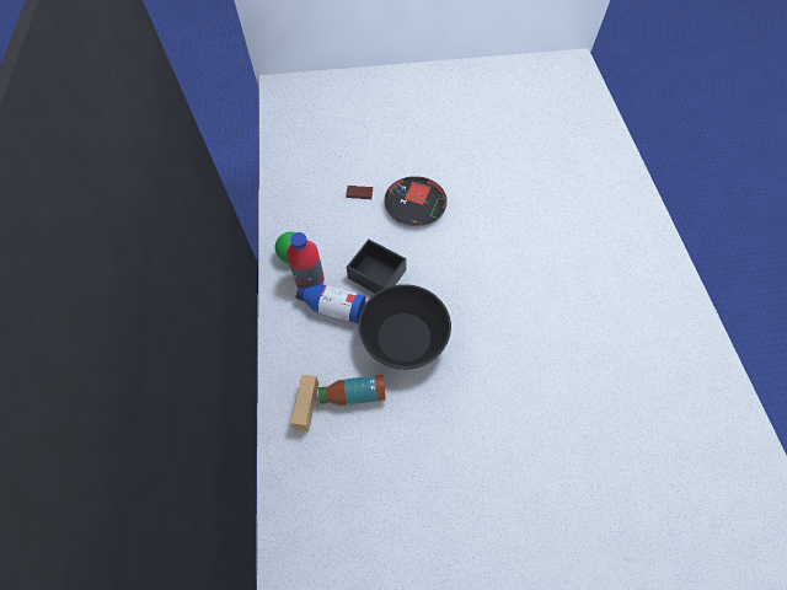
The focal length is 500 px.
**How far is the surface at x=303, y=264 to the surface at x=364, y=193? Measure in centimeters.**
29.0

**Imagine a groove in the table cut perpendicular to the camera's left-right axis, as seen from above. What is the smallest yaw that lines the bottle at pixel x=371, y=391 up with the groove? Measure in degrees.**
83

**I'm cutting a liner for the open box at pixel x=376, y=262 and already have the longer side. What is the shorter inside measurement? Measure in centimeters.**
7.3

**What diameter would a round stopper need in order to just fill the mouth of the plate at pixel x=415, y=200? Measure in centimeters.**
13.6

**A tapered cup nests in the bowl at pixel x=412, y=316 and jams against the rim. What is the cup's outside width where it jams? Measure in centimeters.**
16.4

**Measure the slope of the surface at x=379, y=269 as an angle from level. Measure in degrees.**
0

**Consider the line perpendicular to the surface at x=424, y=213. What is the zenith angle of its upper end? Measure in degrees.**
1

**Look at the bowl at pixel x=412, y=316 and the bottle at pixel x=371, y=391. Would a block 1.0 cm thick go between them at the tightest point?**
yes

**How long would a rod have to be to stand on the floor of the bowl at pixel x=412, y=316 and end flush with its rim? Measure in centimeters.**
5.7

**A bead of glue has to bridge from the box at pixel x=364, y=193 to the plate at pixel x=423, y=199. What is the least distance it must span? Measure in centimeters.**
3.1

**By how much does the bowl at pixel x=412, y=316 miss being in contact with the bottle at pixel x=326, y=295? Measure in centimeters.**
1.1

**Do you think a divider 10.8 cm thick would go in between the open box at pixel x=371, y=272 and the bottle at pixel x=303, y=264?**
no

